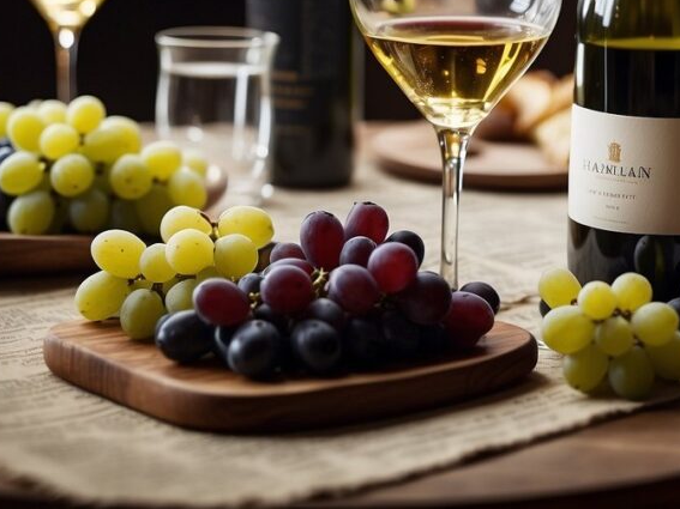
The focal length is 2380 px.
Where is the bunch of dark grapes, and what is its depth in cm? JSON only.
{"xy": [331, 303], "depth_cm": 108.6}
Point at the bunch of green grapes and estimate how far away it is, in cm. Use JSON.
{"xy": [169, 264], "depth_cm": 113.0}
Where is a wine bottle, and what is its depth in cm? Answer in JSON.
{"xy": [653, 58], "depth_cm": 119.9}
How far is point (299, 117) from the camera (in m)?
1.520
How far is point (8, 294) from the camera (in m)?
1.269
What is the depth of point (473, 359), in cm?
110.7
